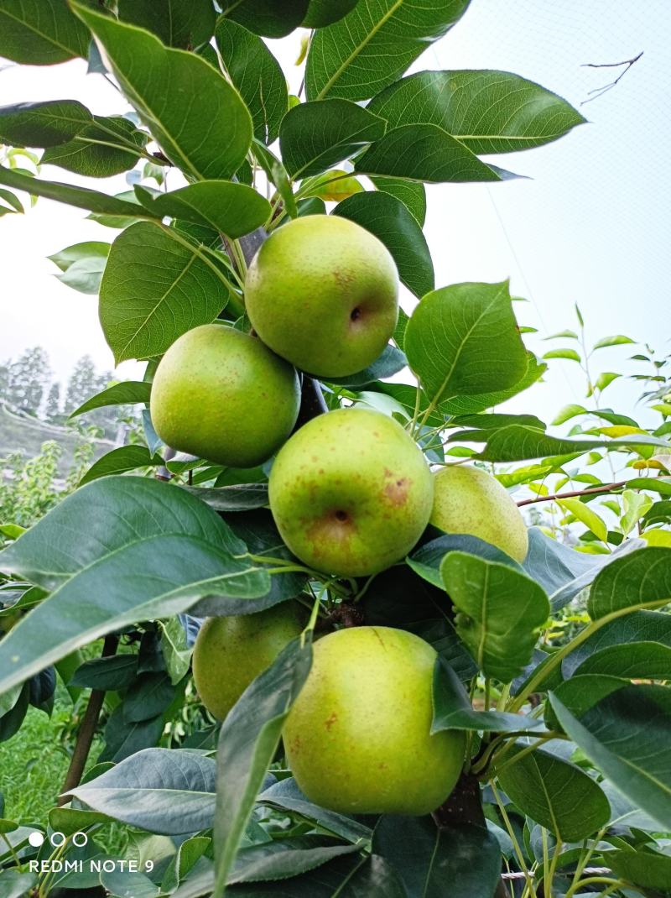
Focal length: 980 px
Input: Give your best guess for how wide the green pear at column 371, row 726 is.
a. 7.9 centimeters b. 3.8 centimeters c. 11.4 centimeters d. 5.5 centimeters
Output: a
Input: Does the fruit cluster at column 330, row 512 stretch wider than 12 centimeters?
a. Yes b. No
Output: a
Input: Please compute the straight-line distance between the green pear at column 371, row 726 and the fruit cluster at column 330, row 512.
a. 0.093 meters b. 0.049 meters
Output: a
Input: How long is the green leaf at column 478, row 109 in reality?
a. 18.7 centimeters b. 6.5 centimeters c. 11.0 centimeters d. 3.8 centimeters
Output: c
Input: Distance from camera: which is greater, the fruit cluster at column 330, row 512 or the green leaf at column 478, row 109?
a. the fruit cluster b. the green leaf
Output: b
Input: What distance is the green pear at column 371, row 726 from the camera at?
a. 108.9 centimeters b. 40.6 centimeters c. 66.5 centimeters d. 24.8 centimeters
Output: b
